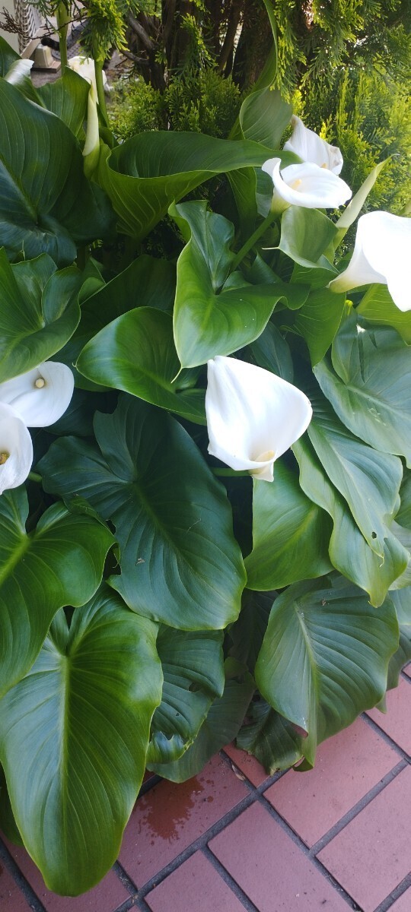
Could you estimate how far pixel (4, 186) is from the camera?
About 1.115 m.

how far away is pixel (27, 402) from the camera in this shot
About 0.958 m.

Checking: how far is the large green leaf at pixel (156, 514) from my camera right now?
About 1.078 m.

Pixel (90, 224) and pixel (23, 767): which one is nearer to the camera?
Pixel (23, 767).

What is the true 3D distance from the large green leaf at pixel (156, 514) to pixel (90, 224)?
About 0.414 m.

